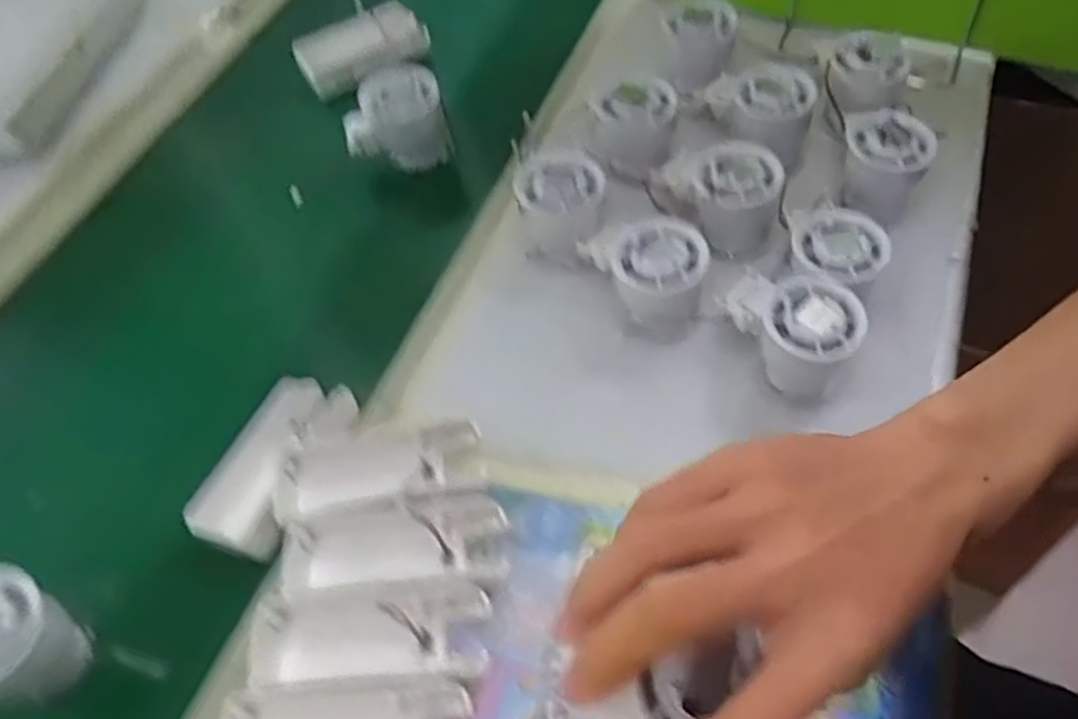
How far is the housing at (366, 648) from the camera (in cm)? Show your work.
Opposite edges: (250, 634), (486, 620)
Real size: about 11.7 cm
Apparent size = sqrt((486 - 250)^2 + (634 - 620)^2) = 236 px
Focal length: about 760 px
Depth = focal length * real size / apparent size = 760 * 11.7 / 236 = 37.7 cm
